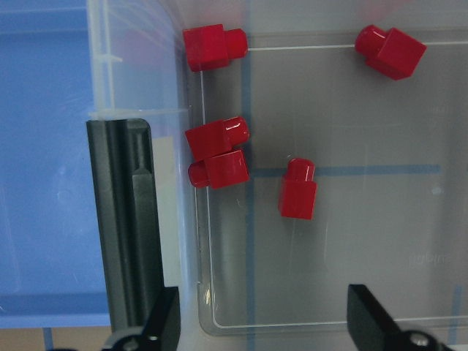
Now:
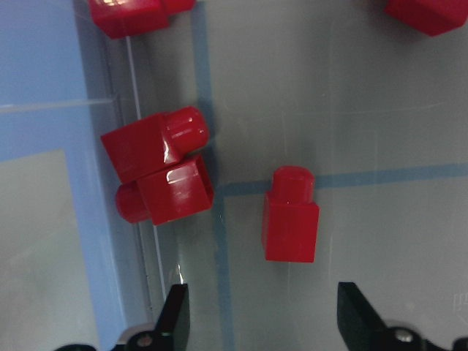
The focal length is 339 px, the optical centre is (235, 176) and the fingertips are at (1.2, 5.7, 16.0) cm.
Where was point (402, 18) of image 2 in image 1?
[376, 68]
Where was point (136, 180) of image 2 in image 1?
[203, 159]
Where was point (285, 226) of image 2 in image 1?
[294, 194]
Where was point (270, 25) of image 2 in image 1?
[291, 68]
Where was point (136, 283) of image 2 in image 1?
[192, 231]
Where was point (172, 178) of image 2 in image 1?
[226, 159]
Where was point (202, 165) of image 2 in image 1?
[244, 154]
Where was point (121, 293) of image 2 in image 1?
[186, 237]
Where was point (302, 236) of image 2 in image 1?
[305, 201]
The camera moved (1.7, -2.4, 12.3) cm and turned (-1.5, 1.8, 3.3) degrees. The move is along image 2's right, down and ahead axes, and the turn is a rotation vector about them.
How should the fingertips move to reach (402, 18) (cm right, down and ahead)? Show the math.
Match in image 1: (376, 68)
Lens distortion: small
Without the rotation = (376, 68) rotated by (1.5, -1.8, -3.3) degrees = (358, 52)
Parallax in x = 358 − 402 = -44 px
Pixels from centre = 358 − 235 = 123 px
Depth = (focal length × move right − pixels from centre × move ahead) / parallax = (339 × 1.7 − 123 × 12.3) / (-44) = (576.3 − 1512.9) / (-44) = -936.6 / (-44) = 21.3 cm
Right of the camera = (x − centre x) × depth / focal length = (402 − 235) × 21.3 / 339 = 10.5 cm
Down from the camera = (y − centre y) × depth / focal length = (18 − 176) × 21.3 / 339 = -9.9 cm
From the fingertips = (right, down, depth) − fingertips = (10.5, -9.9, 21.3) − (1.2, 5.7, 16.0) = (9.3, -15.6, 5.3) cm
Between the fingers? no
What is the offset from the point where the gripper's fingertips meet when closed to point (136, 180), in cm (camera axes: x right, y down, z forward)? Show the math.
Match in image 1: (203, 159)
Lens distortion: small
Without the rotation = (203, 159) rotated by (1.5, -1.8, -3.3) degrees = (191, 152)
Parallax in x = 191 − 136 = 55 px
Pixels from centre = 191 − 235 = -44 px
Depth = (focal length × move right − pixels from centre × move ahead) / parallax = (339 × 1.7 − (-44) × 12.3) / 55 = (576.3 − (-541.2)) / 55 = 1117.5 / 55 = 20.3 cm
Right of the camera = (x − centre x) × depth / focal length = (136 − 235) × 20.3 / 339 = -5.9 cm
Down from the camera = (y − centre y) × depth / focal length = (180 − 176) × 20.3 / 339 = 0.2 cm
From the fingertips = (right, down, depth) − fingertips = (-5.9, 0.2, 20.3) − (1.2, 5.7, 16.0) = (-7.1, -5.5, 4.3) cm
Between the fingers? no
